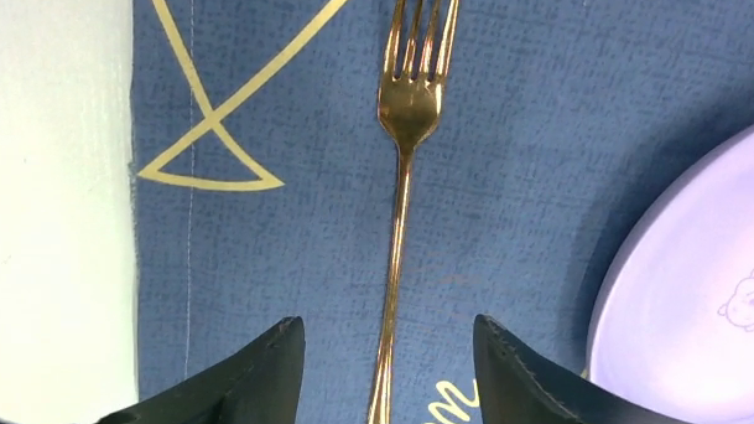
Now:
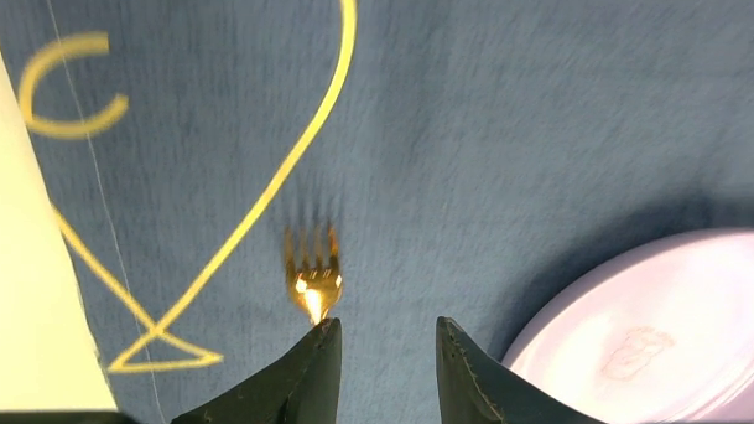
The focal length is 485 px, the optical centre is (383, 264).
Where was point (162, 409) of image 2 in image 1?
[192, 253]
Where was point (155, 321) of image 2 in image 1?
[213, 107]
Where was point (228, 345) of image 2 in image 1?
[293, 163]
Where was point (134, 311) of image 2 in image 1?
[191, 86]
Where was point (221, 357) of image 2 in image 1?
[280, 185]
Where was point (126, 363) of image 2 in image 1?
[164, 169]
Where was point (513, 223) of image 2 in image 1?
[658, 49]
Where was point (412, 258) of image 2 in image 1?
[534, 78]
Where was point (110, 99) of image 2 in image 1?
out of view
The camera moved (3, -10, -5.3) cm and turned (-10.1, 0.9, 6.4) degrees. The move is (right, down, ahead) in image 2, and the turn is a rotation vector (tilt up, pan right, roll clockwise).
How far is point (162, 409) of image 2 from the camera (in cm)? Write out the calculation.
Same point in image 1: (192, 253)
Lens distortion: small
Corrected for the turn = (192, 253) rotated by (10.1, -0.9, -6.4) degrees = (175, 189)
Parallax in y = 189 - 409 = -220 px
Pixels from centre = 189 - 264 = -75 px
Depth = (focal length · move down - pixels from centre · move ahead) / parallax = (485 · (-10) - (-75) · (-5.3)) / (-220) = (-4850 - 397.5) / (-220) = -5247.5 / (-220) = 23.9 cm
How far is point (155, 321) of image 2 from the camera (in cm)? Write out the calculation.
Same point in image 1: (213, 107)
Lens distortion: small
Corrected for the turn = (213, 107) rotated by (10.1, -0.9, -6.4) degrees = (169, 27)
Parallax in y = 27 - 321 = -294 px
Pixels from centre = 27 - 264 = -237 px
Depth = (focal length · move down - pixels from centre · move ahead) / parallax = (485 · (-10) - (-237) · (-5.3)) / (-294) = (-4850 - 1256.1) / (-294) = -6106.1 / (-294) = 20.8 cm
